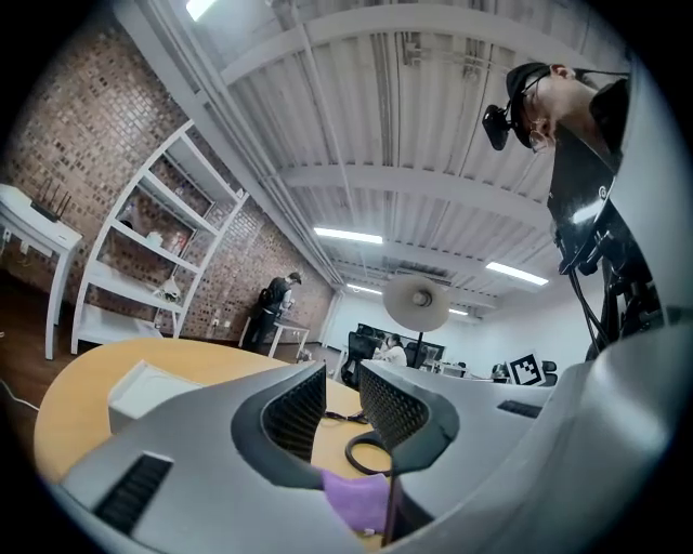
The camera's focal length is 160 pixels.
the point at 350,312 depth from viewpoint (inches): 196
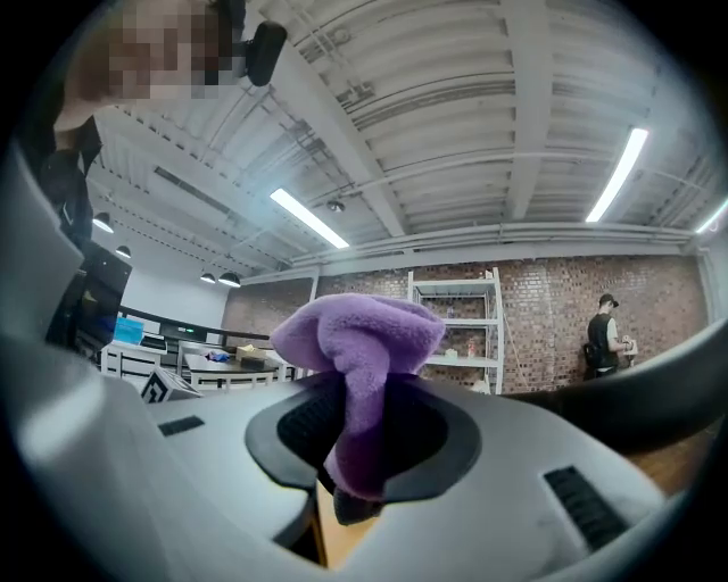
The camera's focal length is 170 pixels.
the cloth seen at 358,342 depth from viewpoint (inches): 3
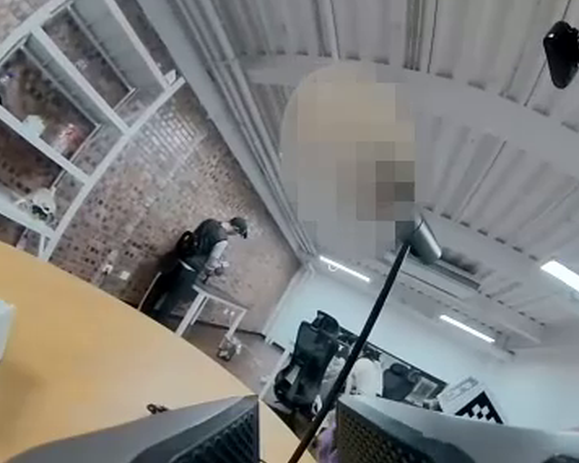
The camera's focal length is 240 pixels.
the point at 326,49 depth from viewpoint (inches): 74
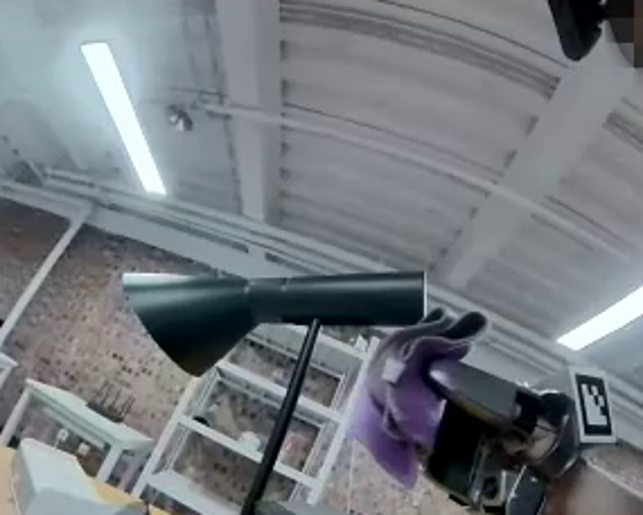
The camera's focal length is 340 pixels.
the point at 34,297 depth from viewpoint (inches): 101
